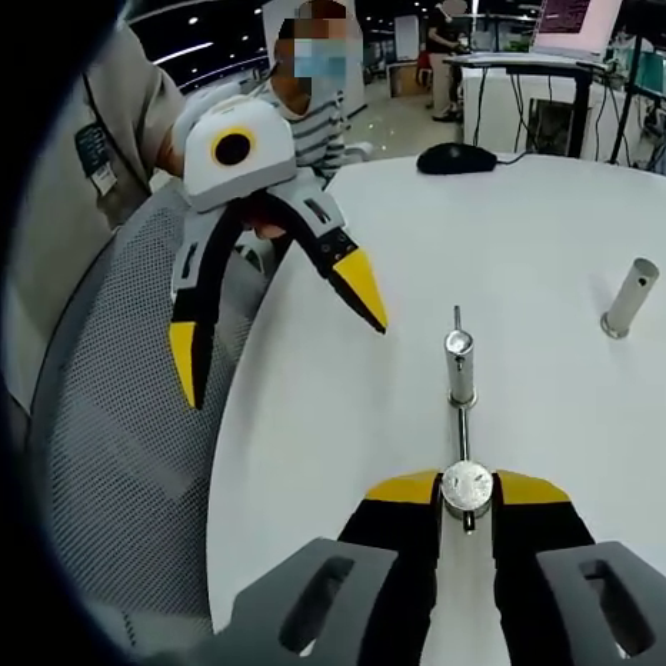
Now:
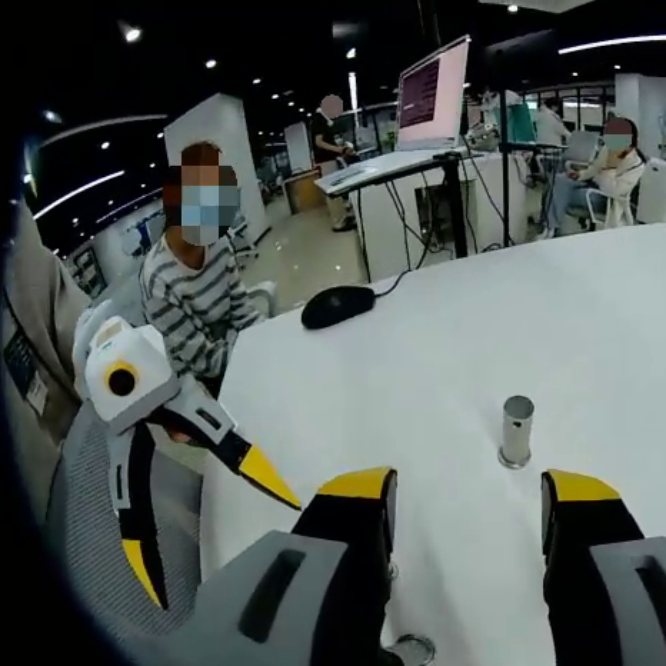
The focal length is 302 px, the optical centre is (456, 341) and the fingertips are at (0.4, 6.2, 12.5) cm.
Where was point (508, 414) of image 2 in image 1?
[637, 270]
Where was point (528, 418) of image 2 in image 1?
[652, 280]
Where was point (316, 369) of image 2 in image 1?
[424, 209]
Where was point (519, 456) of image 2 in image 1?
[620, 325]
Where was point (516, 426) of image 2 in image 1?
[640, 284]
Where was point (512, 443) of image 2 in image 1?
[623, 305]
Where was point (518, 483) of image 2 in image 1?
[612, 351]
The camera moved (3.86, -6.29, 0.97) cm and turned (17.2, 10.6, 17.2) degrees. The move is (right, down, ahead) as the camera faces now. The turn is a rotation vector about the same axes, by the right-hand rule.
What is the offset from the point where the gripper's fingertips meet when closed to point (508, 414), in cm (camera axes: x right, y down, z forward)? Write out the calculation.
Match in image 1: (637, 270)
Lens distortion: too large to triangulate
Estimated depth ≈ 17.8 cm
Right of the camera ≈ 3.1 cm
Down from the camera ≈ 4.5 cm
From the fingertips = (right, down, depth) − fingertips = (3.1, 4.5, 17.8) − (0.4, 6.2, 12.5) = (2.7, -1.7, 5.3) cm
Is that point where the fingertips would close? no
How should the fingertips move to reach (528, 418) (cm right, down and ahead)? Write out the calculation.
Match in image 1: (652, 280)
Lens distortion: too large to triangulate
Estimated depth ≈ 17.5 cm
Right of the camera ≈ 4.3 cm
Down from the camera ≈ 4.7 cm
From the fingertips = (right, down, depth) − fingertips = (4.3, 4.7, 17.5) − (0.4, 6.2, 12.5) = (3.9, -1.5, 5.0) cm
Is that point where the fingertips would close? no
